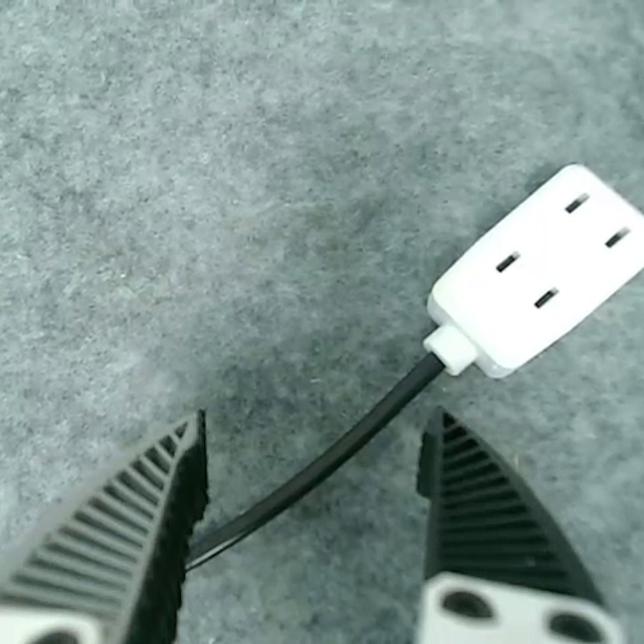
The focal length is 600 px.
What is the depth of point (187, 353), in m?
0.174
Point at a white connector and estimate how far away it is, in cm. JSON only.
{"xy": [568, 248], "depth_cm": 14.4}
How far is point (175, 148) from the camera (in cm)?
19.3
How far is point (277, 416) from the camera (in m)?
0.166
